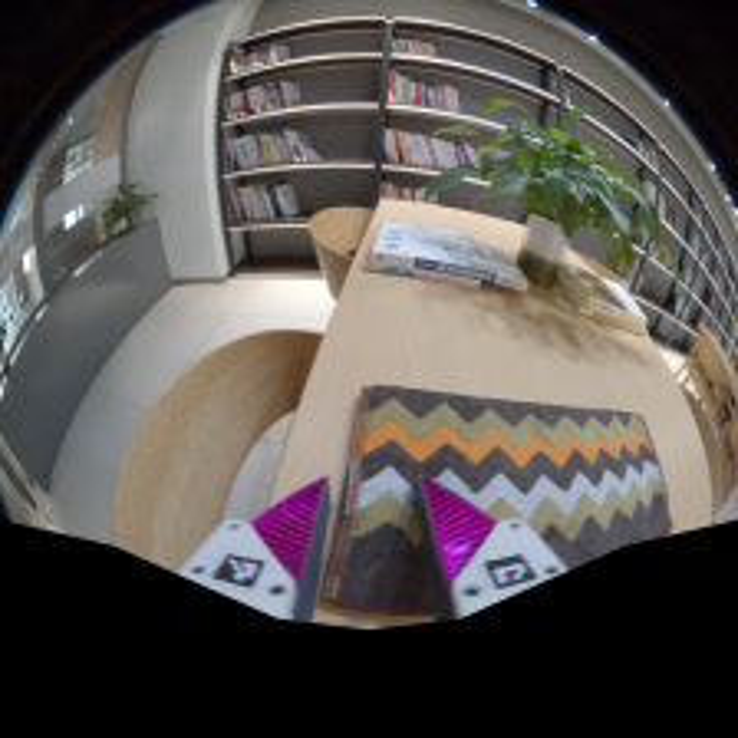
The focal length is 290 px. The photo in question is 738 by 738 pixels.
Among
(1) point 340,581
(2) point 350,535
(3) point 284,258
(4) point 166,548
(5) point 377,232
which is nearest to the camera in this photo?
(1) point 340,581

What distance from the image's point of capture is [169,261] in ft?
5.973

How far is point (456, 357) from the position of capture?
1.006ft

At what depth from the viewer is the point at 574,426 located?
22.1cm

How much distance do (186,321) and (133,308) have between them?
52.2 centimetres

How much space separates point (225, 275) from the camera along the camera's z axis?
192.8cm

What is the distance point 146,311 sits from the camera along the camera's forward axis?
165.3 cm

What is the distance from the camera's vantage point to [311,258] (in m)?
2.156

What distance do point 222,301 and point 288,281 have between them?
0.492 metres

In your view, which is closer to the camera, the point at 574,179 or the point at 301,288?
the point at 574,179

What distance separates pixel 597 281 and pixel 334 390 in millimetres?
603

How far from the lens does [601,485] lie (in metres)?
0.173

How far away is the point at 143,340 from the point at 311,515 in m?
1.973

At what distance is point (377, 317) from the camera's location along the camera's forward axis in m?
0.352

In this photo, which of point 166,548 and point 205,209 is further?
point 205,209

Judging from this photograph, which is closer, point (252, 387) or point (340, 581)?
point (340, 581)

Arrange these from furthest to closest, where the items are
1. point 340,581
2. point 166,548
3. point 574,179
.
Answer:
1. point 574,179
2. point 166,548
3. point 340,581

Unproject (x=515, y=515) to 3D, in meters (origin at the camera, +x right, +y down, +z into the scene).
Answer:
(0.103, 0.104, 0.165)

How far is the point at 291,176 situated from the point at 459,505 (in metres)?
2.212

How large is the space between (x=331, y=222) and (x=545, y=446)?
0.804 meters

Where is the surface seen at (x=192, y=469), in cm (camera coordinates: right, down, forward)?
(-21.2, 12.1, 28.1)

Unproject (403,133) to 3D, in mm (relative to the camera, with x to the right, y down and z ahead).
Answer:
(204, -1410, 1286)

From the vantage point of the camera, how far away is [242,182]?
1.700 meters
